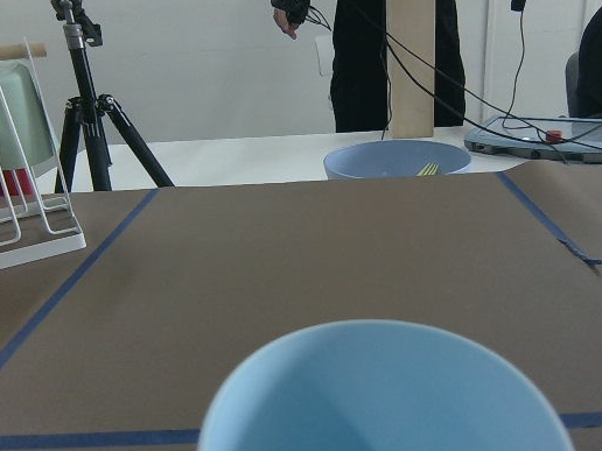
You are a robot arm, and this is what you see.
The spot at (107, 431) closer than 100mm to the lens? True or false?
False.

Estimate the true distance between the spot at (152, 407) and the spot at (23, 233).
296mm.

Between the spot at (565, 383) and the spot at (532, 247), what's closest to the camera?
The spot at (565, 383).

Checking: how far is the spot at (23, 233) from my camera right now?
516mm.

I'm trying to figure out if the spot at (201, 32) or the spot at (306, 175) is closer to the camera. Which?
The spot at (306, 175).

